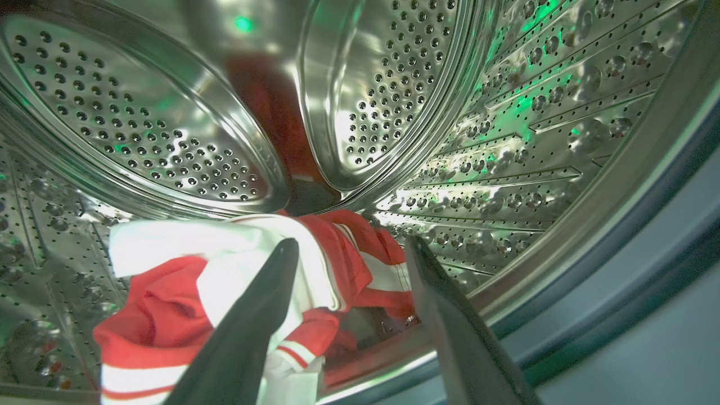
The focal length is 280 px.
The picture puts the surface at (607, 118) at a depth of 6.5 inches.
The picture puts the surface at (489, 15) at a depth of 9.4 inches.
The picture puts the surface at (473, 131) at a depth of 10.4 inches.
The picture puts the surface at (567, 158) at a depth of 7.3 inches.
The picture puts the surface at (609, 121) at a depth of 6.5 inches.
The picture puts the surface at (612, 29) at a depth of 6.4 inches.
